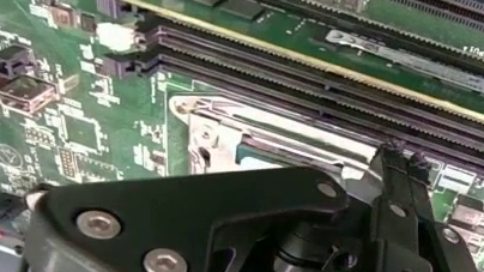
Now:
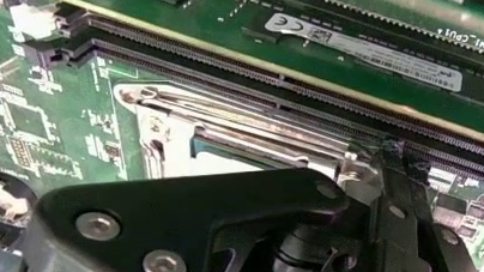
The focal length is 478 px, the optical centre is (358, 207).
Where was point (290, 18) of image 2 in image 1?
[344, 34]
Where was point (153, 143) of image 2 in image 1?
[200, 150]
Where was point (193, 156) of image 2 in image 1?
[237, 162]
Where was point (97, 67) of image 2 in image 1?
[156, 81]
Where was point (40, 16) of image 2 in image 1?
[122, 32]
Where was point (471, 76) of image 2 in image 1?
out of view
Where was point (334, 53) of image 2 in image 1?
[383, 61]
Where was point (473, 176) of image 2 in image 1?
out of view
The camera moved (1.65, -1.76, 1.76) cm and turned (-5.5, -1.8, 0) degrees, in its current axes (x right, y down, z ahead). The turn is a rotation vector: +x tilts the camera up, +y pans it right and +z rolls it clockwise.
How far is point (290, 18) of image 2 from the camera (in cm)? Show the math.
In image 1: (344, 34)
Lens distortion: small
Corrected for the turn = (344, 34) rotated by (5.5, 1.8, 0) degrees = (359, -20)
Parallax in x = 359 - 290 = 69 px
Pixels from centre = 359 - 358 = 1 px
Depth = (focal length * move right - pixels from centre * move ahead) / parallax = (478 * 1.65 - 1 * 1.76) / 69 = (788.7 - 1.76) / 69 = 786.94 / 69 = 11.4 cm
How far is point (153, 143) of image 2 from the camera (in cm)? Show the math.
In image 1: (200, 150)
Lens distortion: small
Corrected for the turn = (200, 150) rotated by (5.5, 1.8, 0) degrees = (214, 104)
Parallax in x = 214 - 153 = 61 px
Pixels from centre = 214 - 358 = -144 px
Depth = (focal length * move right - pixels from centre * move ahead) / parallax = (478 * 1.65 - (-144) * 1.76) / 61 = (788.7 - (-253.44)) / 61 = 1042.14 / 61 = 17.1 cm
